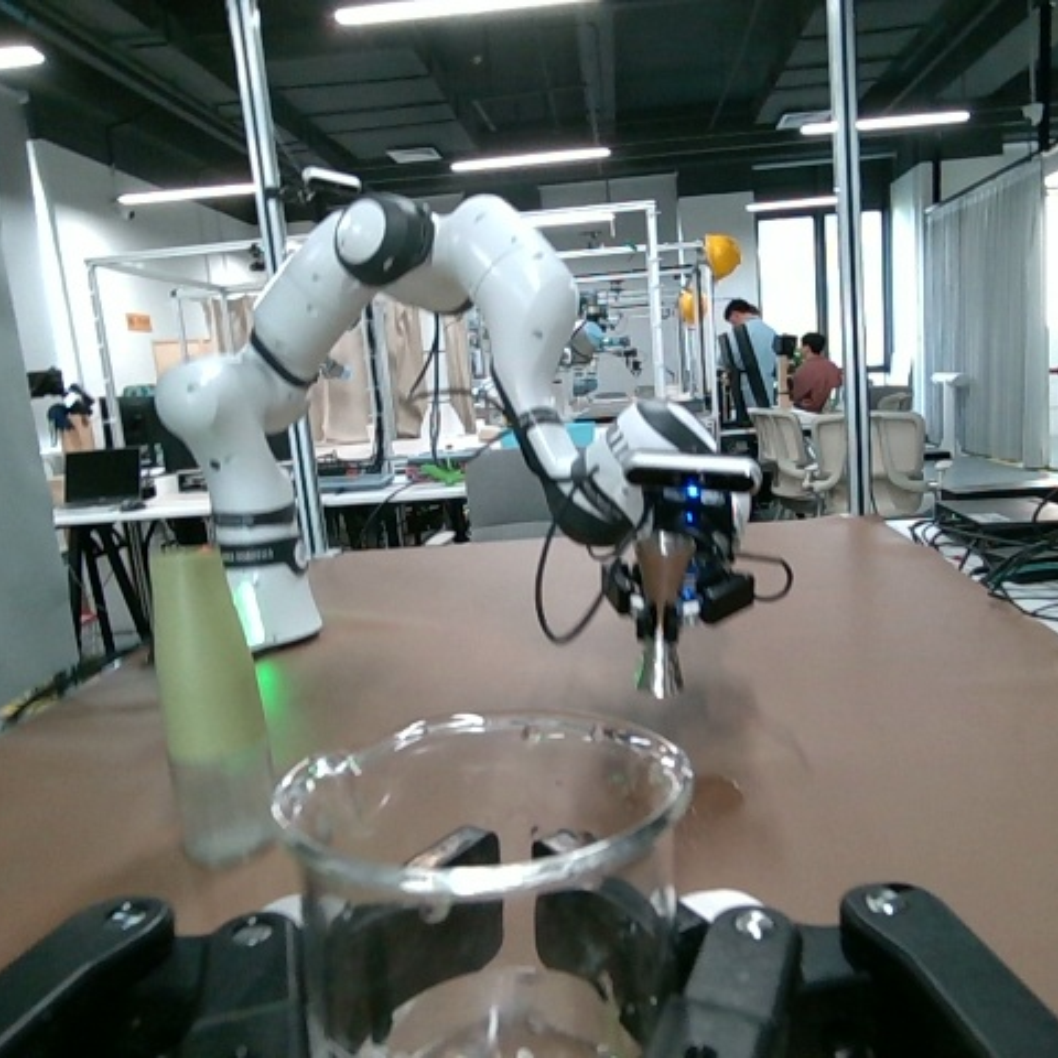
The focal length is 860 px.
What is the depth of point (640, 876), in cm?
10.0
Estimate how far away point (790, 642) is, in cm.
103.3
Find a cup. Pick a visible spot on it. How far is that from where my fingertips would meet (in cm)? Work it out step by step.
Where the fingertips would meet: at (521, 843), depth ≈ 16.4 cm
Cup: at (477, 964), depth ≈ 9.4 cm
Forward = object depth - fingertip depth = 9.4 - 16.4 = -7.0 cm
Right of the fingertips ≈ 0.0 cm
Down from the fingertips ≈ -1.2 cm
Distance = √(forward² + right² + down²) = √((-7.0)² + 0.0² + (-1.2)²) = 7.1 cm
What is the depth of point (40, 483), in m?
1.886
